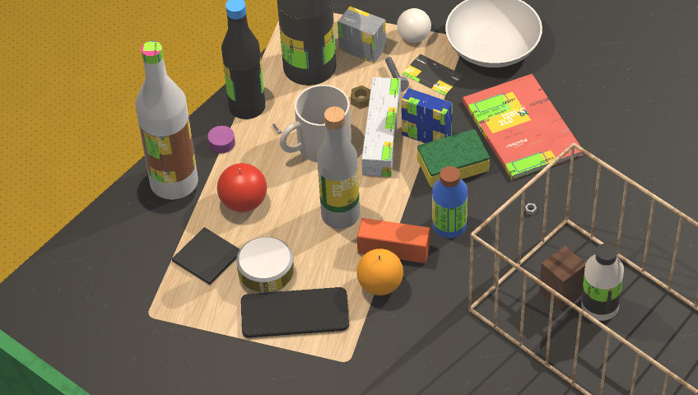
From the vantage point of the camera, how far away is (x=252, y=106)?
296.5 cm

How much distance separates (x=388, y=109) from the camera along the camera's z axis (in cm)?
293.6

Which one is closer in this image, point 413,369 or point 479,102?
point 413,369

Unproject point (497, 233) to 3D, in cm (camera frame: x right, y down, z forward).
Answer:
(21.3, 5.1, 265.1)

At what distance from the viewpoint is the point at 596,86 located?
118.29 inches

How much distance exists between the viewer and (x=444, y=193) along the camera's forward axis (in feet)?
9.023

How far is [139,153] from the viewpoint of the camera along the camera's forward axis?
12.701ft

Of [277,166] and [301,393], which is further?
[277,166]

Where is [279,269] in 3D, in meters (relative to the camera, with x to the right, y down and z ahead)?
(-0.104, 0.107, 2.748)

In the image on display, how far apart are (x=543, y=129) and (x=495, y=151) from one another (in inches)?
3.46

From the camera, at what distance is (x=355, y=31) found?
301.7 cm

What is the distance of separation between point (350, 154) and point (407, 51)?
1.302 ft

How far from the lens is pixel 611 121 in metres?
2.956

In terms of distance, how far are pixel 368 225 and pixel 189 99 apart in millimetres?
1259

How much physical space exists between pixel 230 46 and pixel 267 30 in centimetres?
122.2

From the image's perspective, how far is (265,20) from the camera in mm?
4103
